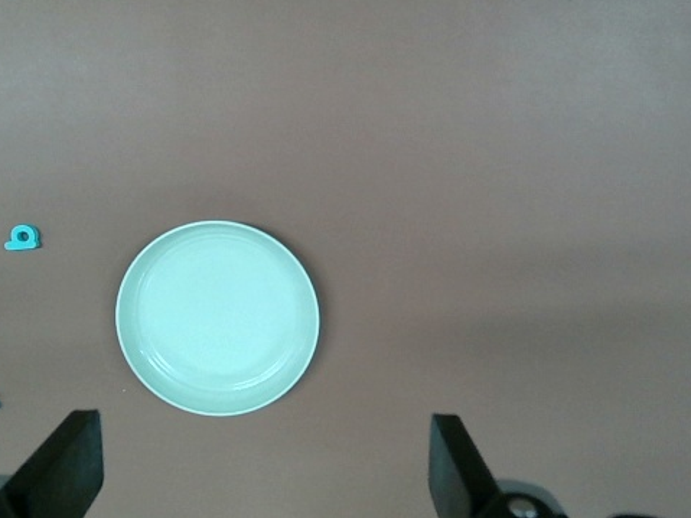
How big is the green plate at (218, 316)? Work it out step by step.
Actual span ≈ 20.0 cm
Edge pixels: (116, 318), (319, 318)
Span in pixels = 319 − 116 = 203 px
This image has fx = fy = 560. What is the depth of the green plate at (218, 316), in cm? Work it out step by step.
Depth = focal length × actual span ÷ span in pixels = 560 × 20.0 ÷ 203 = 55.2 cm
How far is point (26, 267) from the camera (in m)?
0.565
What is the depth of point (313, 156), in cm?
54.6
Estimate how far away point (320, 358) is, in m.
0.576
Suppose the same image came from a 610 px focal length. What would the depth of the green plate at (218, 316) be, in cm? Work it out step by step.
Depth = focal length × actual span ÷ span in pixels = 610 × 20.0 ÷ 203 = 60.1 cm
